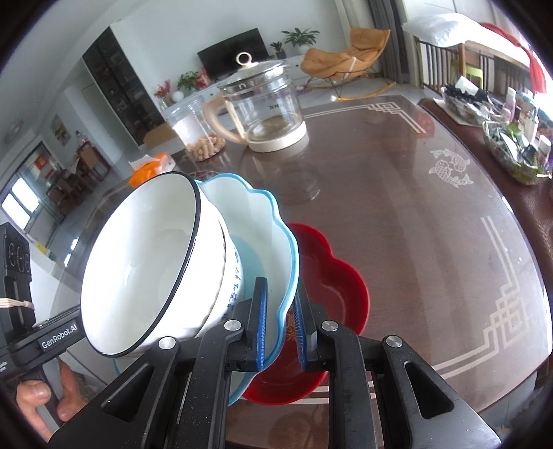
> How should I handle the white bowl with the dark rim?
Grip the rim gently and keep it steady.
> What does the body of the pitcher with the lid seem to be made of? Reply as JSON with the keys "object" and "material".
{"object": "pitcher", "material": "clear glass or plastic"}
> Give me the direct distance from the spot at pixel (x=365, y=141) to the red flower-shaped plate at (x=332, y=276). Measure in m.
0.300 metres
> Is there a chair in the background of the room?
Yes, there is a tan chair in the background.
> When you look at this photo, can you tell me which of the two, the spot at pixel (x=431, y=91) or the spot at pixel (x=279, y=144), is positioned farther away from the camera that took it?
The spot at pixel (x=431, y=91)
> Compare the depth of the red flower-shaped plate at (x=332, y=276) and the spot at (x=255, y=220); which is closer to the camera?
The spot at (x=255, y=220)
